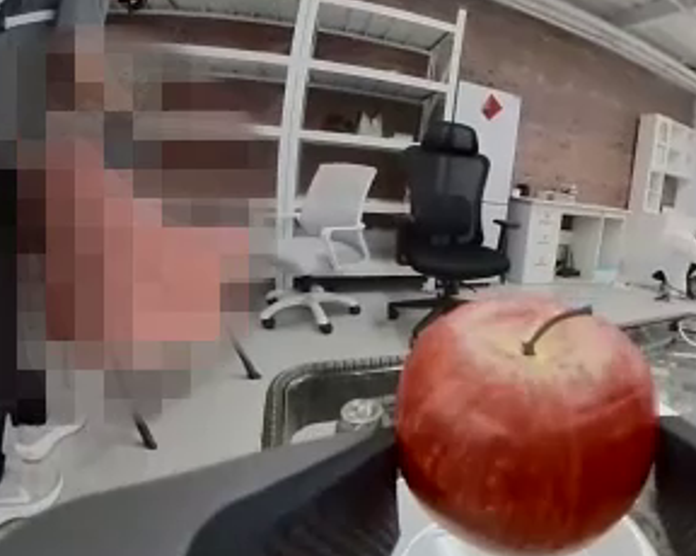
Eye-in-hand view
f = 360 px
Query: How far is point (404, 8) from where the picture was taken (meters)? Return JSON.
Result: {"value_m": 2.33}
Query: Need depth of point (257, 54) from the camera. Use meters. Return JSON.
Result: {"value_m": 1.86}
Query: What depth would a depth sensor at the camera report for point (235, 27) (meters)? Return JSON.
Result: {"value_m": 2.25}
